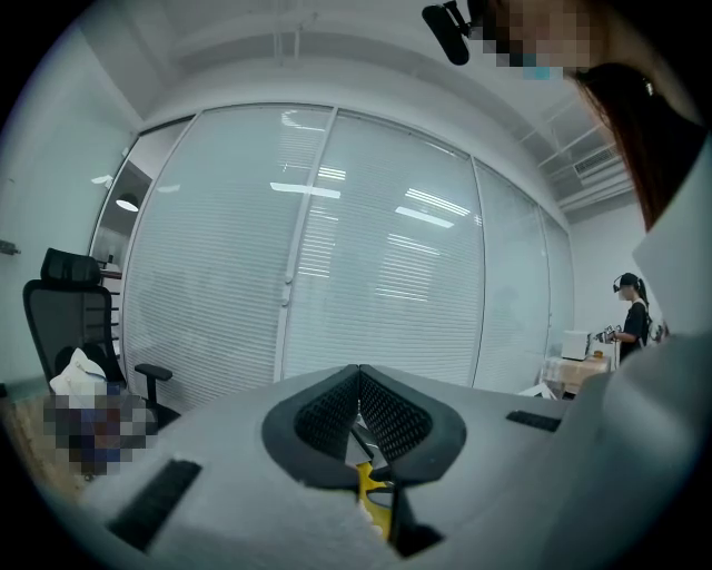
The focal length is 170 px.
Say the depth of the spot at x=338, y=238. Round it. 75 cm
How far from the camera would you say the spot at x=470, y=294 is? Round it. 86 cm
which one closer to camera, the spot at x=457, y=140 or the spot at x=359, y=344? The spot at x=359, y=344
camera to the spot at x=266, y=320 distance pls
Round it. 66 cm
